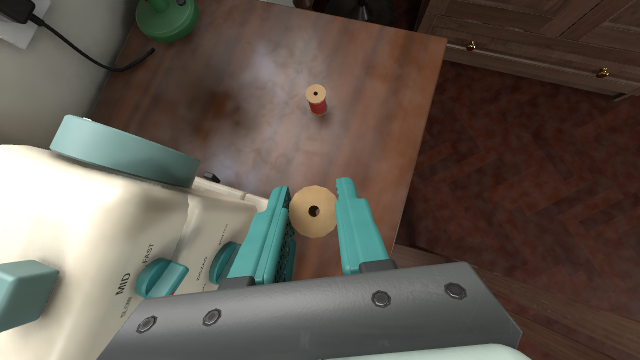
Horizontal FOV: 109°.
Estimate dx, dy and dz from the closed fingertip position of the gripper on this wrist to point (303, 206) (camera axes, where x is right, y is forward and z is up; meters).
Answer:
(-0.007, -0.017, -0.002)

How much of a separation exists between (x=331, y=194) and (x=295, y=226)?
0.028m

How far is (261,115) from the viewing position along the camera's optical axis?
38.9 cm

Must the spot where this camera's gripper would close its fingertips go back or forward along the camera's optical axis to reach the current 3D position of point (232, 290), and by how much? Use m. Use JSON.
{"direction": "back", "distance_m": 0.088}

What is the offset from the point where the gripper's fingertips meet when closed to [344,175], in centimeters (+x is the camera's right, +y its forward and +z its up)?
(4.2, 20.7, 2.1)

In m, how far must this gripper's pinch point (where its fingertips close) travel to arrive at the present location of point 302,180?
0.214

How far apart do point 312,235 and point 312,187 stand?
2.8 centimetres

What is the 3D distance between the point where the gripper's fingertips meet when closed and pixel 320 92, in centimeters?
23.4

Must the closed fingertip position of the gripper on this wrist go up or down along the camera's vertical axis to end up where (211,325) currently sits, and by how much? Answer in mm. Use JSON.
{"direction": "down", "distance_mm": 23}

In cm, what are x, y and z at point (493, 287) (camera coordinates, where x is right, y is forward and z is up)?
(33.6, 44.2, -20.8)

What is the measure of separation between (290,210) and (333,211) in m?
0.026

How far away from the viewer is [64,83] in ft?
1.263

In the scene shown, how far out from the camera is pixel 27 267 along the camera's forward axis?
0.103 meters

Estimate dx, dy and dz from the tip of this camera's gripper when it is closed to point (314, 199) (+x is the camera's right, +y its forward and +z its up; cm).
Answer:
(0.0, -1.7, 0.2)

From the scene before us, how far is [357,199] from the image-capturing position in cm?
11.7

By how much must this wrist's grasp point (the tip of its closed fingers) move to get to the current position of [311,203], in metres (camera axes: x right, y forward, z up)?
(-0.002, -0.017, 0.000)

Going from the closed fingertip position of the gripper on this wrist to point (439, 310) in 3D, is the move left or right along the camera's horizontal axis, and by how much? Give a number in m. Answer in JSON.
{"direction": "right", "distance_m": 0.030}

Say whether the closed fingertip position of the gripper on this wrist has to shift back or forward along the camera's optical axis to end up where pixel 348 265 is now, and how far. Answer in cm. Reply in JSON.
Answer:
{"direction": "back", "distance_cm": 7.2}

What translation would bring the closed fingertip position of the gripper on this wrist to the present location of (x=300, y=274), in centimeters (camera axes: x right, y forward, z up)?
(-2.6, 18.8, -12.8)

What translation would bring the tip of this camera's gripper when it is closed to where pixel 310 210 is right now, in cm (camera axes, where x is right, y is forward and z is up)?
(-0.3, -0.8, -0.6)
